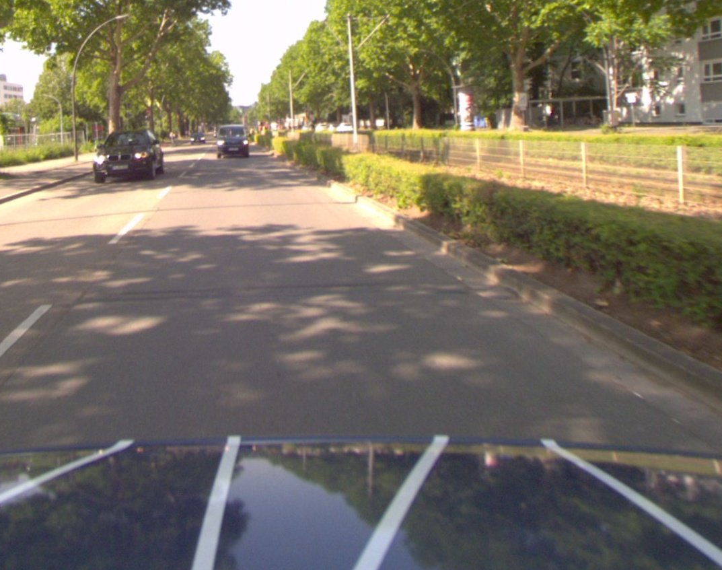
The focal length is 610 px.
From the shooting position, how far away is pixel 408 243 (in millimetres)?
9044

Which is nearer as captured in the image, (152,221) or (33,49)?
(152,221)

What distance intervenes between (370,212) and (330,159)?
6259 millimetres

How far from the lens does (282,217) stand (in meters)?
11.3

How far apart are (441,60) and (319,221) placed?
62145mm

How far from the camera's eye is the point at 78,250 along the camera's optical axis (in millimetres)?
8438

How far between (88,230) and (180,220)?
5.49 ft

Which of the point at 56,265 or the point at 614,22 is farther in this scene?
the point at 614,22

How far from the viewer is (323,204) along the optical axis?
522 inches

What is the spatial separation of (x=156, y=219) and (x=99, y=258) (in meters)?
3.52

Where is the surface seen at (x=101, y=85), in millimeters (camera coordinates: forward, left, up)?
(56956, 26703, 19703)

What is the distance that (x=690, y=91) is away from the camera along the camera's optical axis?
47.7 m

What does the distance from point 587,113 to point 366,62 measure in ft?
81.8

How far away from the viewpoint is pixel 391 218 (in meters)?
10.5

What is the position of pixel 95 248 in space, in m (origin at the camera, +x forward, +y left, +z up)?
(8.58, 3.90, 0.43)

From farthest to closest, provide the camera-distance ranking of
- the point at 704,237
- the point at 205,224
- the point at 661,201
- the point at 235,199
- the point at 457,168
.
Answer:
the point at 457,168
the point at 235,199
the point at 661,201
the point at 205,224
the point at 704,237

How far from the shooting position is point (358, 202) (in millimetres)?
12444

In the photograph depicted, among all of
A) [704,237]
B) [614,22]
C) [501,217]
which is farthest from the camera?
[614,22]

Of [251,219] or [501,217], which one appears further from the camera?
[251,219]

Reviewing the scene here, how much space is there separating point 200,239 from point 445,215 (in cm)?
358

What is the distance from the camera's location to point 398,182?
35.2ft

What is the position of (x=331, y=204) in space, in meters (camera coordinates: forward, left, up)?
(13.21, 0.70, 1.66)

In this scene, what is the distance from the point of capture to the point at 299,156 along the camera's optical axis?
81.8 ft
